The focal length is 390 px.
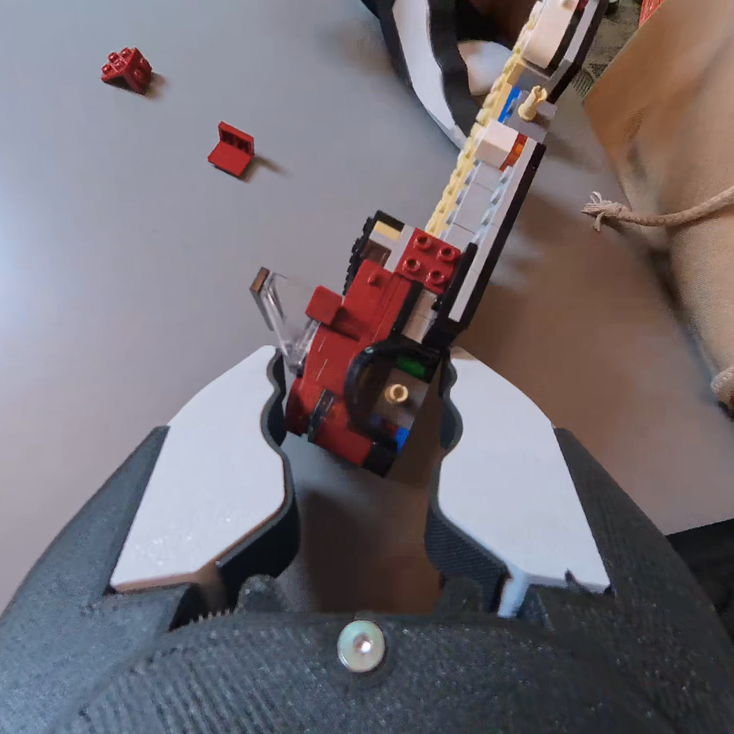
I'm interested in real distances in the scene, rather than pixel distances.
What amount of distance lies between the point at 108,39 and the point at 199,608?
256 millimetres

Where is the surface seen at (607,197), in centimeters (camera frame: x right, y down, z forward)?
(14.7, -10.3, 24.5)

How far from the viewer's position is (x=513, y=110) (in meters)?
0.135

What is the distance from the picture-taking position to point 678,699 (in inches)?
1.89

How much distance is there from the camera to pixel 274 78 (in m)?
0.211

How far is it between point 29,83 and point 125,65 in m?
0.042

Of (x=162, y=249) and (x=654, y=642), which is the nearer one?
(x=654, y=642)

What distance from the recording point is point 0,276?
0.148m

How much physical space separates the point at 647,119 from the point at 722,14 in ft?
0.157

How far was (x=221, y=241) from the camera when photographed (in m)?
0.175

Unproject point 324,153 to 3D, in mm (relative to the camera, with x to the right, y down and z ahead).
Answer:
(-22, -109, 204)

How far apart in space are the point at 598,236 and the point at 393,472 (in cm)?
18.7

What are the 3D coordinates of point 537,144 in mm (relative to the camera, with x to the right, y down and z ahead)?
(54, -70, 126)

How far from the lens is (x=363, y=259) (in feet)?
0.407

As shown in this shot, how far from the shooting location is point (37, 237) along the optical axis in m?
0.156

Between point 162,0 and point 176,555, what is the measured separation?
0.276 m

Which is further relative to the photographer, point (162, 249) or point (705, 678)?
point (162, 249)

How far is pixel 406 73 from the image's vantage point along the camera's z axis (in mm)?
215

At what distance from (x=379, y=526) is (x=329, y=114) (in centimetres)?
20.7

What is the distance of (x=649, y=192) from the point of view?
0.233m

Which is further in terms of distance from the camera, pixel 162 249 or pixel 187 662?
pixel 162 249
